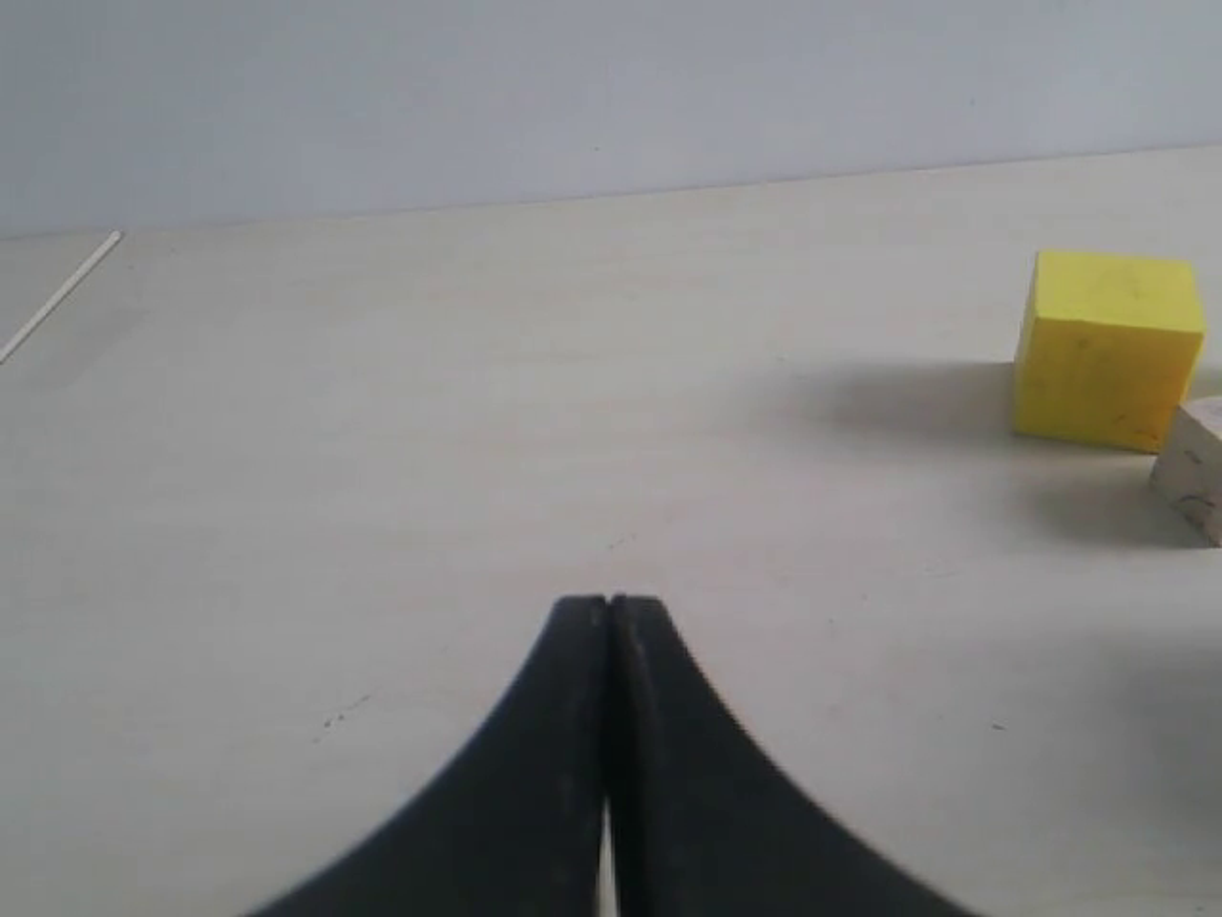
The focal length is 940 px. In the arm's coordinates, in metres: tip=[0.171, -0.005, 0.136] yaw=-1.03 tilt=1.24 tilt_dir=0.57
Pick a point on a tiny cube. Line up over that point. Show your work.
Tiny cube: pixel (1114, 323)
Spot straight below the gripper: below the image
Error right in the image ≈ 0.184 m
Error up in the image ≈ 0.235 m
Image right, in the arm's axes = (cos(yaw), sin(yaw)) = (cos(-1.03), sin(-1.03)) = (0.515, -0.857)
Image up, in the arm's axes = (-sin(yaw), cos(yaw)) = (0.857, 0.515)
Move = error right × image right + error up × image up = 0.184 × (0.515, -0.857) + 0.235 × (0.857, 0.515) = (0.296, -0.037) m
New position = tip + move = (0.171, -0.005) + (0.296, -0.037) = (0.467, -0.042) m
Distance to move = √(0.296² + (-0.037)²) = 0.298 m
Lined up to begin with (within 0.02 m)? 0.298 ≥ 0.02, so no
